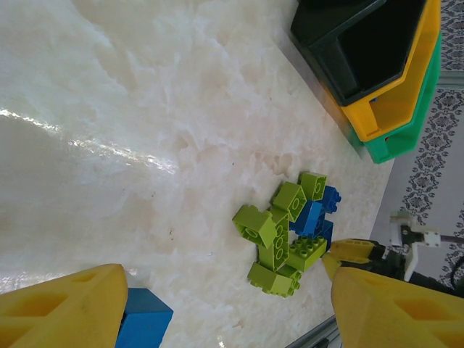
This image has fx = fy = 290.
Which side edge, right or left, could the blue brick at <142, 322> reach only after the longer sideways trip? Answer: right
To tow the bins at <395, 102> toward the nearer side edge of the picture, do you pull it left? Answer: no
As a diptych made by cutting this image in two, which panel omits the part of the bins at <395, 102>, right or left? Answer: left
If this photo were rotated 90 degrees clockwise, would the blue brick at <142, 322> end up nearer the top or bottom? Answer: top
